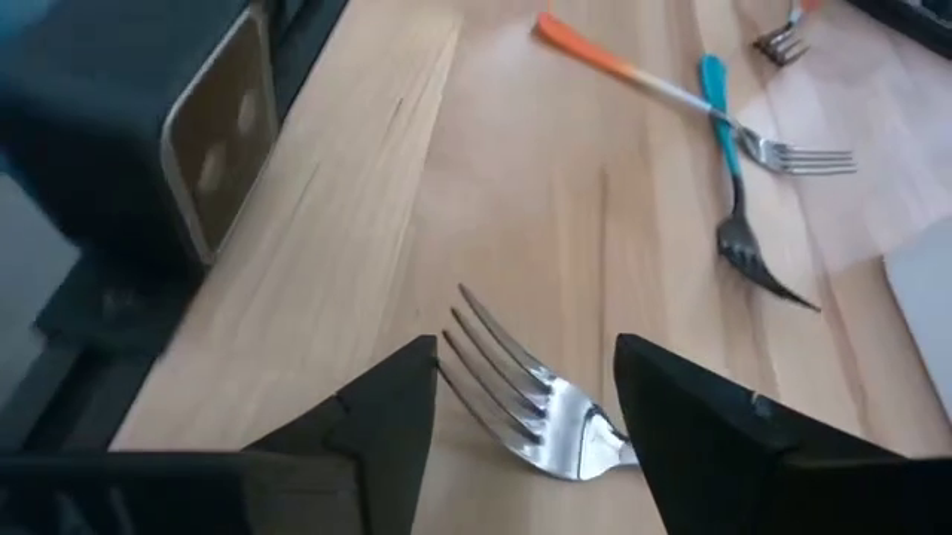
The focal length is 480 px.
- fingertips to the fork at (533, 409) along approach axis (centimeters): 1.2
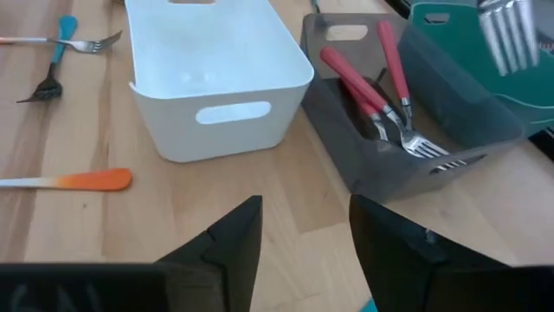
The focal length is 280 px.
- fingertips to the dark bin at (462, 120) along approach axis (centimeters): 20.8
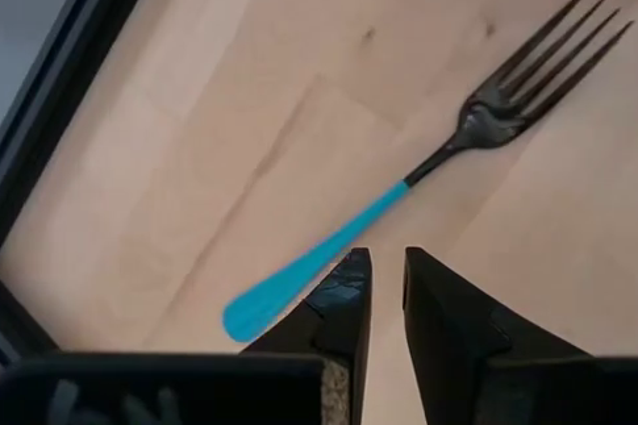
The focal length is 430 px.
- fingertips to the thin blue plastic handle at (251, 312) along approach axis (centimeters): 8.2
